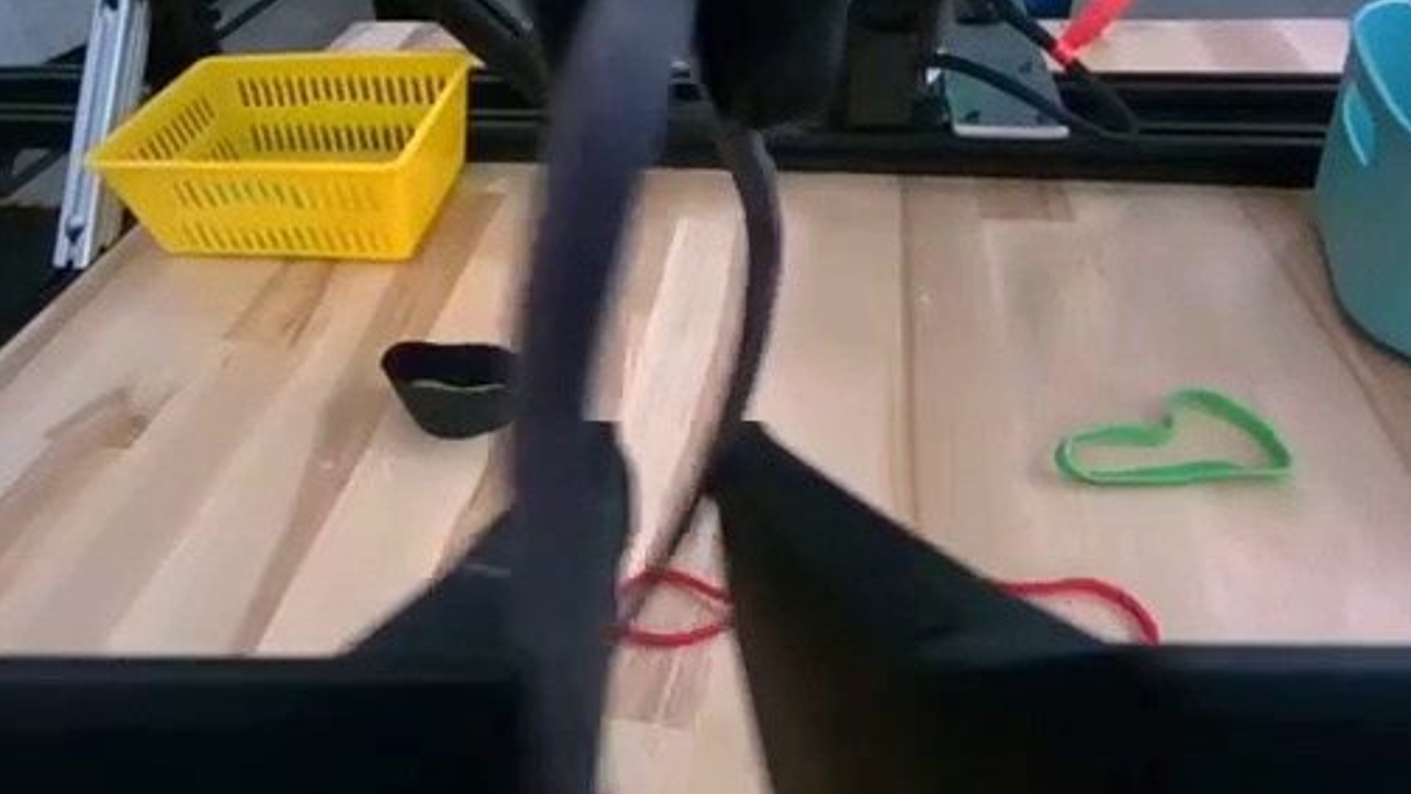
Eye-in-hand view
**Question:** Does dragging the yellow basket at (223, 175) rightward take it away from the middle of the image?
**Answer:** no

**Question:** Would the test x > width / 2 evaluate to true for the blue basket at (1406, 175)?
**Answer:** yes

